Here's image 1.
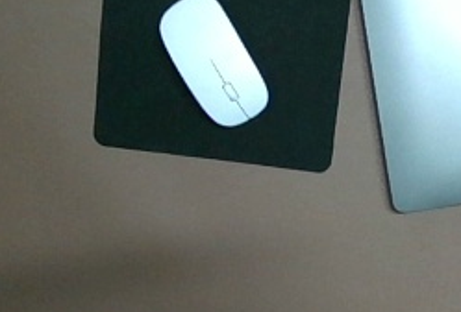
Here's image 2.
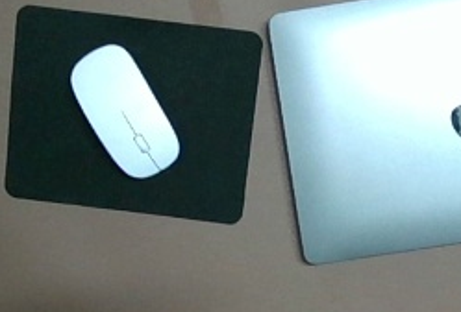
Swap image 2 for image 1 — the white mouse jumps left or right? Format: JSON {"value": "right"}
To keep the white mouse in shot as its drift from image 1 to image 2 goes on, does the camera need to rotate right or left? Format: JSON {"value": "left"}
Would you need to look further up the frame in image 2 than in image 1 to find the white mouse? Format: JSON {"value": "no"}
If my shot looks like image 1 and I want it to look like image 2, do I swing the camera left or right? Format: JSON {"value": "right"}
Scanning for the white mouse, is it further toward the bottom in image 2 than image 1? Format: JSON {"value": "yes"}
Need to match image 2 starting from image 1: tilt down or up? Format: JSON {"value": "up"}
